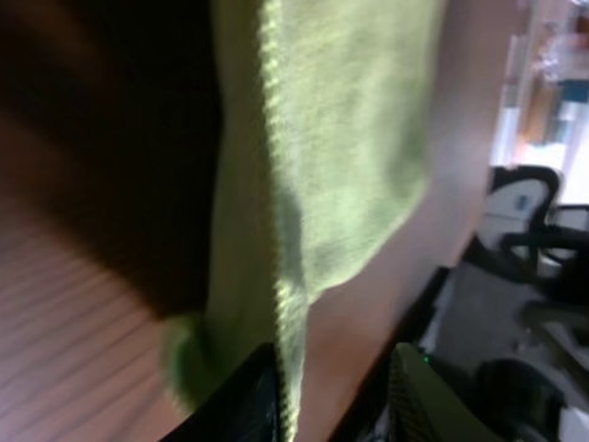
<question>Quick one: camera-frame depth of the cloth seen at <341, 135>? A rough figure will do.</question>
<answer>About 228 mm.</answer>
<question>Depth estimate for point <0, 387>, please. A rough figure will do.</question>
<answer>About 112 mm.</answer>
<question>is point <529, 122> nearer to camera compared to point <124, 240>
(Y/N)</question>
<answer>N.</answer>
